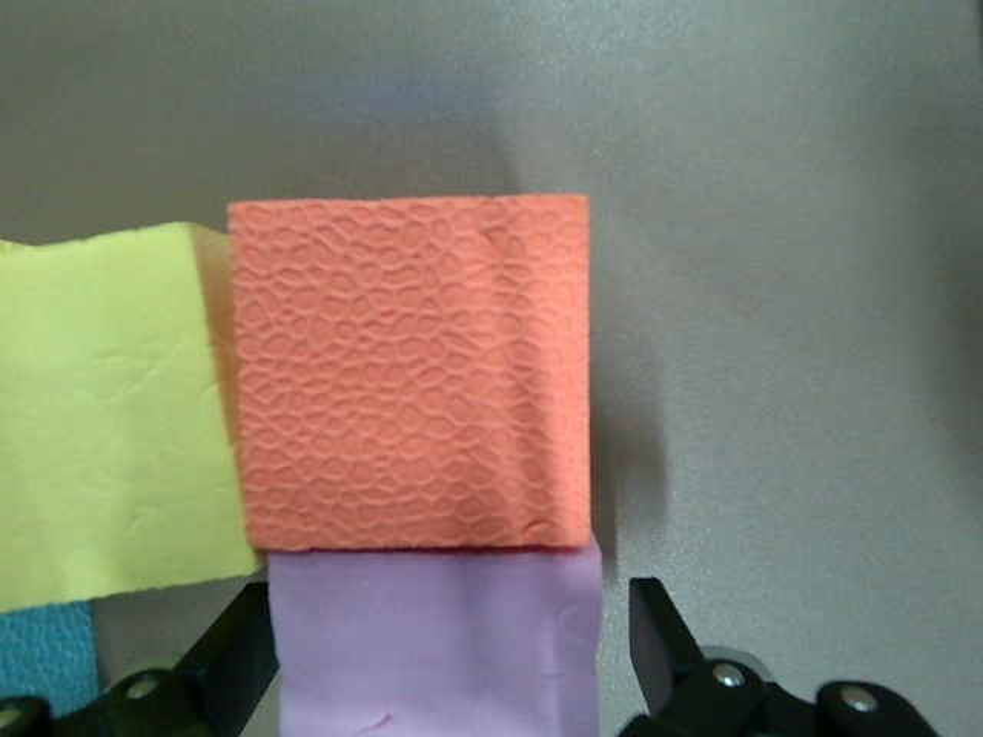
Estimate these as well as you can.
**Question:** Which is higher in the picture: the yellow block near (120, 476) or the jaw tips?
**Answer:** The yellow block near (120, 476)

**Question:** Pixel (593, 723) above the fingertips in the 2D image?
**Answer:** No

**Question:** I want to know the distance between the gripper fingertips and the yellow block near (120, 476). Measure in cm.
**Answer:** 9.1 cm

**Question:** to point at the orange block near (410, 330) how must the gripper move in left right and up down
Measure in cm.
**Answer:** Left by 0.4 cm; up by 7.3 cm

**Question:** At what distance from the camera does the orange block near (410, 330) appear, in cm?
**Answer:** 10.0 cm

